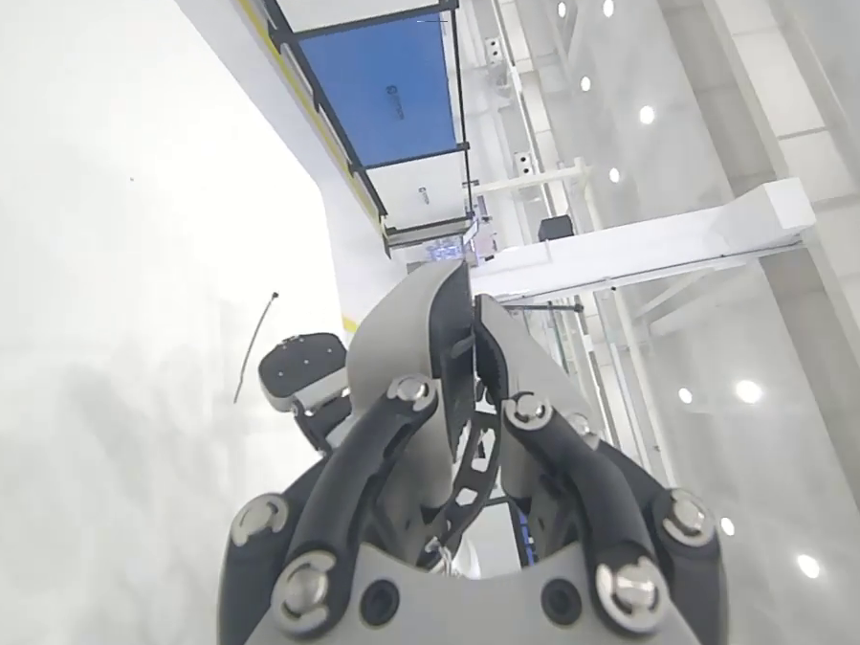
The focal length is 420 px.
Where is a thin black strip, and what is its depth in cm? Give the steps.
Position in the image: (442, 5)
Endpoints: (285, 41), (457, 2)
Size in the image = √((457 - 285)² + (41 - 2)²) = 176 px
Real size ≈ 72.9 cm
Distance from the camera = focal length · real size / size in the image = 420 · 72.9 / 176 = 174.0 cm
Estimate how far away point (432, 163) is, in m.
2.770
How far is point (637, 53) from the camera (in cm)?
376.7
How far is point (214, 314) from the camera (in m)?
0.373
